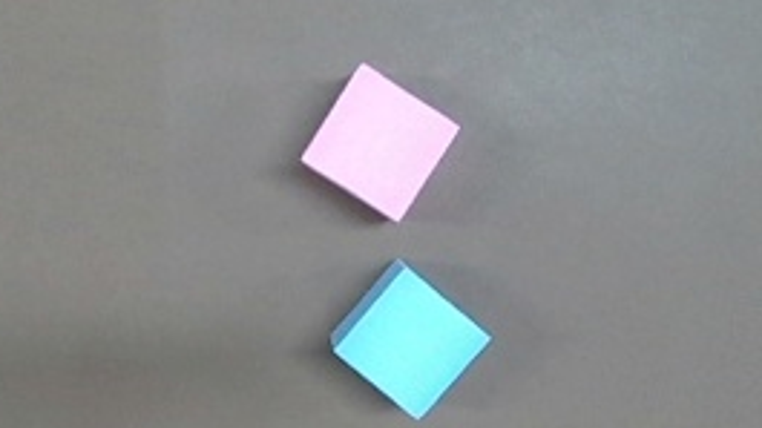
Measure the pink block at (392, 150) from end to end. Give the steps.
Real size ≈ 6.0 cm
Opposite edges: (332, 112), (429, 174)
Size in the image = √((429 − 332)² + (174 − 112)²) = 115 px
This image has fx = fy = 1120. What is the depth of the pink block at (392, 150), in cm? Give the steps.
Depth = focal length × real size ÷ size in the image = 1120 × 6.0 ÷ 115 = 58.4 cm
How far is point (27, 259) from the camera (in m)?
0.652
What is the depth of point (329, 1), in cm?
62.4
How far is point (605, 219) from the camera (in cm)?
63.7
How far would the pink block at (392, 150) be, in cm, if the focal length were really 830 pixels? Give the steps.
Depth = focal length × real size ÷ size in the image = 830 × 6.0 ÷ 115 = 43.3 cm
